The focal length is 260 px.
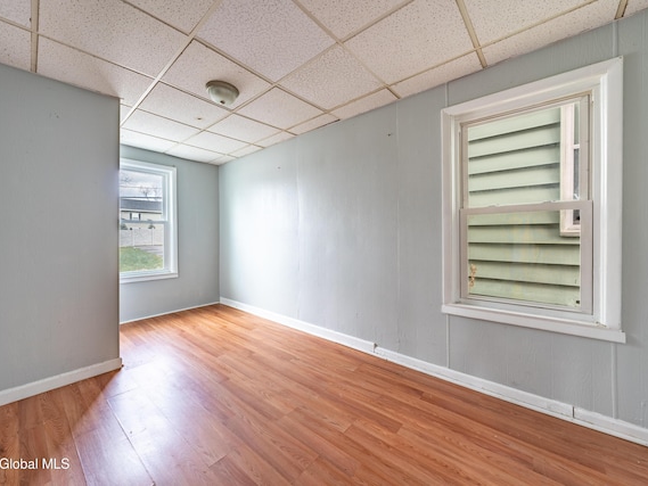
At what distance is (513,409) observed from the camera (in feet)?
5.89

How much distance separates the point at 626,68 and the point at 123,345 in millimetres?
4633

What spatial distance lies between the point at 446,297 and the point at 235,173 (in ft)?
11.7

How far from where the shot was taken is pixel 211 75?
6.53 ft

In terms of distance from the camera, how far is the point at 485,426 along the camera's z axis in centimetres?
163

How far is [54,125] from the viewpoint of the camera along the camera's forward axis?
203 cm

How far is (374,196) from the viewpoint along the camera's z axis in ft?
8.52

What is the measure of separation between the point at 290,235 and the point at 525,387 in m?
2.67

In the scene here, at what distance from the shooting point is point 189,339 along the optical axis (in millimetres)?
2931

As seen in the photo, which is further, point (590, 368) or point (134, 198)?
point (134, 198)

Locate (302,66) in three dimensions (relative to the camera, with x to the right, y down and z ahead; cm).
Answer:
(-16, -130, 191)

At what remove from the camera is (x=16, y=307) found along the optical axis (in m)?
1.87

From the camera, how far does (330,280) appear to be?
2999mm

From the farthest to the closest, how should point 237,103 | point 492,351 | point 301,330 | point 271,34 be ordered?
point 301,330 → point 237,103 → point 492,351 → point 271,34

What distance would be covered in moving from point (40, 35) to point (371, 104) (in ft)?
7.83

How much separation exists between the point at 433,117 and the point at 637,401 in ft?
7.37

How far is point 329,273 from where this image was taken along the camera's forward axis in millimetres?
3012

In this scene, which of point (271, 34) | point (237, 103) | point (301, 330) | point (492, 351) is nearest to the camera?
point (271, 34)

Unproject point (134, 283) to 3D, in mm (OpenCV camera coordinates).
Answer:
(-2664, 578, 3585)

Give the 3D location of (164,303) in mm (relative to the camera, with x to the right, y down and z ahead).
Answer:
(-2425, 917, 3879)

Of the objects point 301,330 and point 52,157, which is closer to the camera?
point 52,157

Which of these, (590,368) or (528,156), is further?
(528,156)

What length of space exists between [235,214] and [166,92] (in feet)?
7.16
